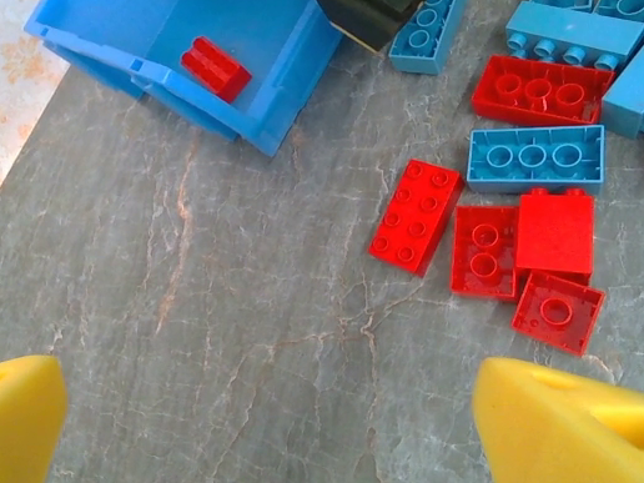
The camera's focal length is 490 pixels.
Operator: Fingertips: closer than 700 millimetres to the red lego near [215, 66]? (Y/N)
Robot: Y.
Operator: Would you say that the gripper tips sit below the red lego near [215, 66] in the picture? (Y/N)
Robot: Y.
